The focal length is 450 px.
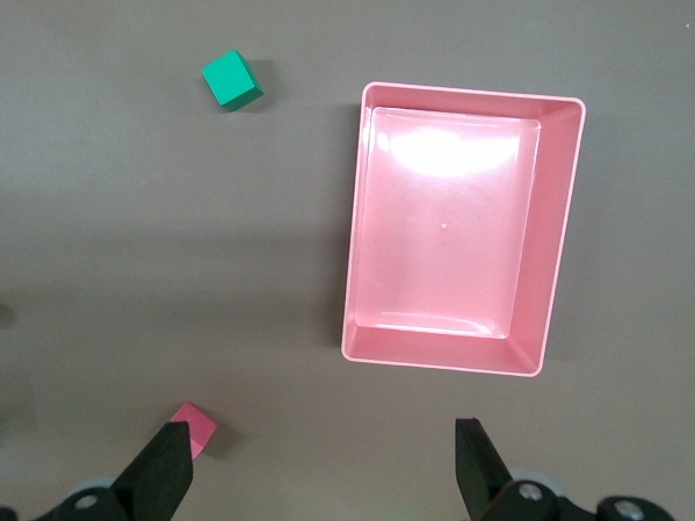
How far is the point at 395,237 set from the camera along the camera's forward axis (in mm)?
610

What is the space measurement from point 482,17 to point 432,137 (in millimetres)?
154

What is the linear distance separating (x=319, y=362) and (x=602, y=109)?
50.6cm

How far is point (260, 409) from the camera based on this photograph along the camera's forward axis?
670mm

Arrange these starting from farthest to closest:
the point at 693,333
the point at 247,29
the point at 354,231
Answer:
the point at 693,333, the point at 247,29, the point at 354,231

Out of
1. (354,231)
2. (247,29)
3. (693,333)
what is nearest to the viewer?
(354,231)

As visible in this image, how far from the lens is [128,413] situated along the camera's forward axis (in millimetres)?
684

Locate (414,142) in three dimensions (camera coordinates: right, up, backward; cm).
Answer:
(8.8, 15.4, -58.3)

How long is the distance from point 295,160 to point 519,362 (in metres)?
0.388

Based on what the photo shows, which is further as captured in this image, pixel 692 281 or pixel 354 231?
pixel 692 281

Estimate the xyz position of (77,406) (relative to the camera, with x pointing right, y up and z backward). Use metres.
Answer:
(-0.415, -0.224, -0.686)

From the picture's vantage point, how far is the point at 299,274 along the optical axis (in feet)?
2.056

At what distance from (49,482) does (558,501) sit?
33.98 inches

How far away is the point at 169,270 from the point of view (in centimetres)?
63.7

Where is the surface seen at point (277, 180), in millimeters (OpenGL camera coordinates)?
(-93, 107, -603)

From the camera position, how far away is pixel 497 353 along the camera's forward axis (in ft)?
1.915

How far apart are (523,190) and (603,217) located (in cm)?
11.4

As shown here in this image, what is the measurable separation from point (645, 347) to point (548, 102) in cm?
37.7

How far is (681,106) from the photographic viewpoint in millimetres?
555

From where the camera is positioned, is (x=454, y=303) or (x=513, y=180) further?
(x=454, y=303)

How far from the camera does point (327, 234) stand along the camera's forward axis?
0.614 metres

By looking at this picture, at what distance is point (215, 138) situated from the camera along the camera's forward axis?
597 millimetres
